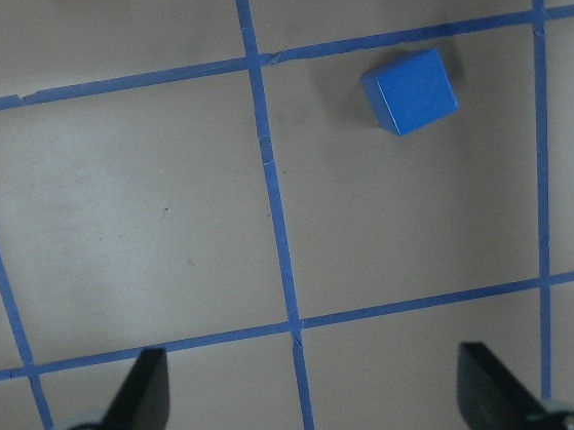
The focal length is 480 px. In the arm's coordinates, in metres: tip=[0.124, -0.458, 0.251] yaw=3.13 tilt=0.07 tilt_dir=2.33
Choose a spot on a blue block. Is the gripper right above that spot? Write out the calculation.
Blue block: at (410, 90)
Where the gripper would land: (273, 202)
Gap right in the image ~ 0.098 m
Gap up in the image ~ 0.091 m
Image right, in the arm's axes = (cos(yaw), sin(yaw)) = (cos(3.13), sin(3.13)) = (-1.000, 0.012)
Image up, in the arm's axes = (-sin(yaw), cos(yaw)) = (-0.012, -1.000)
Move = gap right * image right + gap up * image up = 0.098 * (-1.000, 0.012) + 0.091 * (-0.012, -1.000) = (-0.099, -0.090) m
Goal = tip + move = (0.124, -0.458) + (-0.099, -0.090) = (0.025, -0.548) m
Length of the move = sqrt((-0.099)**2 + (-0.090)**2) = 0.134 m
Lined up (within 0.02 m)? 0.134 >= 0.02, so no
